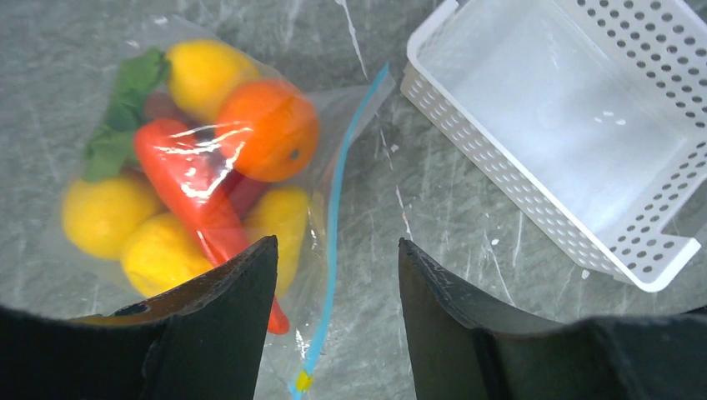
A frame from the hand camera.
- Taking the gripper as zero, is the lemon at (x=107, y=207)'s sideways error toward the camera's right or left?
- left
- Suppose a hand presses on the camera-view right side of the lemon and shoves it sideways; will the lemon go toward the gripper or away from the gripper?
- away from the gripper
